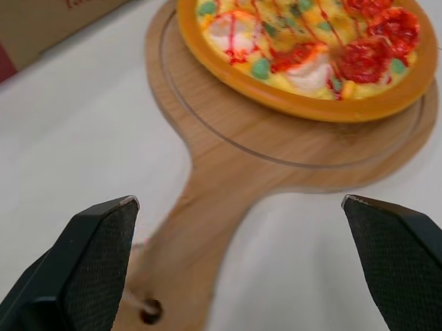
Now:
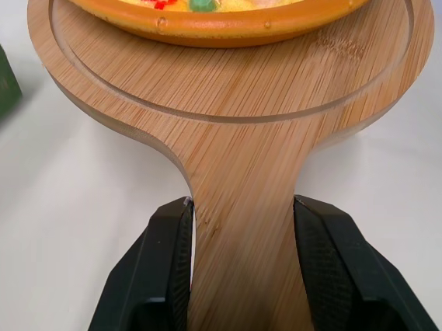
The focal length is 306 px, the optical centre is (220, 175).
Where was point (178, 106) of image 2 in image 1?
moved
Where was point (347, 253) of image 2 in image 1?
on the gripper
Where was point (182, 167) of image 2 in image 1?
moved
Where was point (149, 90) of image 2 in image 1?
moved
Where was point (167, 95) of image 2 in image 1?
moved
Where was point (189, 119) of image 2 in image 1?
moved
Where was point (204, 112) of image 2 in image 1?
moved
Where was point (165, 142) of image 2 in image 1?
moved
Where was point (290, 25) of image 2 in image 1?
moved
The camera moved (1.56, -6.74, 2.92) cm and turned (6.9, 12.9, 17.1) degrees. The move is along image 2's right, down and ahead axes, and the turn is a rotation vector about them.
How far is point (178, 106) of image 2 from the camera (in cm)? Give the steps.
Match in image 1: it moved, so can't triangulate
Depth ≈ 11.3 cm
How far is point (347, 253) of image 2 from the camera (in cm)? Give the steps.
Match in image 1: it moves with the camera, so can't triangulate
Depth ≈ 6.5 cm
